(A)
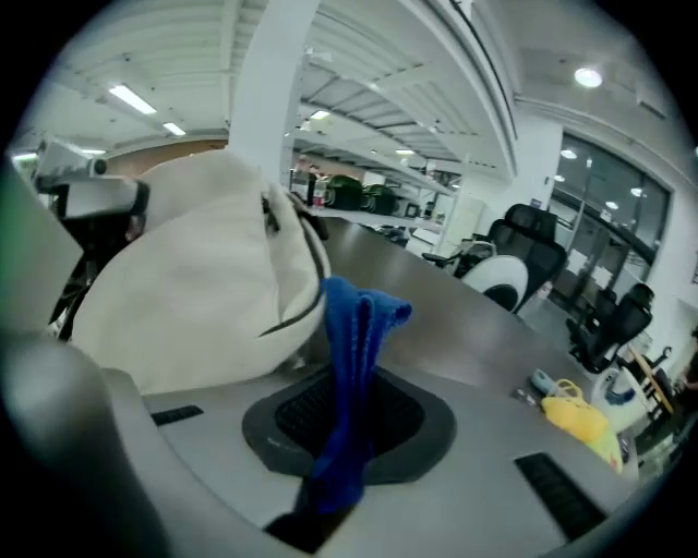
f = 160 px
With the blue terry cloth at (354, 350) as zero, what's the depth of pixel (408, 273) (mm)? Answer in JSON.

{"result_mm": 256}

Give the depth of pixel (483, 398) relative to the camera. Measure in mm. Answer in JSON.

{"result_mm": 129}

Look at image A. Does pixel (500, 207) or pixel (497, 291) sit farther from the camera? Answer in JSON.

{"result": "pixel (500, 207)"}

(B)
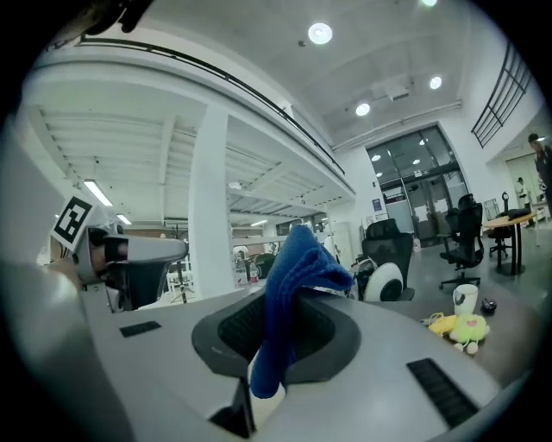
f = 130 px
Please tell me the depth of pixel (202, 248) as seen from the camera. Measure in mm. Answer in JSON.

{"result_mm": 686}

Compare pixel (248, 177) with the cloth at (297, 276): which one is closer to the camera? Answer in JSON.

{"result": "cloth at (297, 276)"}

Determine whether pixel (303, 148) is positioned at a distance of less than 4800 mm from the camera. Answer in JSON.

{"result": true}

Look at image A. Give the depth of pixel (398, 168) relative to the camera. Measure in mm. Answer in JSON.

{"result_mm": 1032}

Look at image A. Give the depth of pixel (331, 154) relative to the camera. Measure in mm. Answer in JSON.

{"result_mm": 1073}

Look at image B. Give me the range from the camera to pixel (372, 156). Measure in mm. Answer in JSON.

{"result_mm": 4384}

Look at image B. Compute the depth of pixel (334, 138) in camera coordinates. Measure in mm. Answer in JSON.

{"result_mm": 4932}

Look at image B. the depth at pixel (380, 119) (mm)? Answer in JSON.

{"result_mm": 3428}

